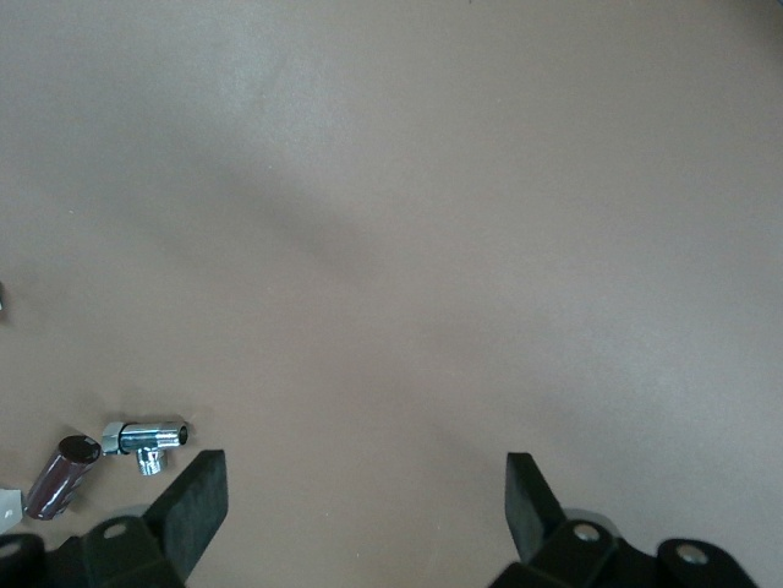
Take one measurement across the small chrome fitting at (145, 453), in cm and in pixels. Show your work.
True span ≈ 3.9 cm
Edges: (145, 424), (145, 474)
Apparent span = 474 - 424 = 50 px
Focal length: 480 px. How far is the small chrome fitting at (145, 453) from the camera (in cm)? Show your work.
Distance = focal length · true span / apparent span = 480 · 3.9 / 50 = 37.4 cm
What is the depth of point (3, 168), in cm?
34.5
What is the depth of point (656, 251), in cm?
32.7
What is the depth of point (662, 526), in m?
0.358
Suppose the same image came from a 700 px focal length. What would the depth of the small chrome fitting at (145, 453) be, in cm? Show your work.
Distance = focal length · true span / apparent span = 700 · 3.9 / 50 = 54.6 cm
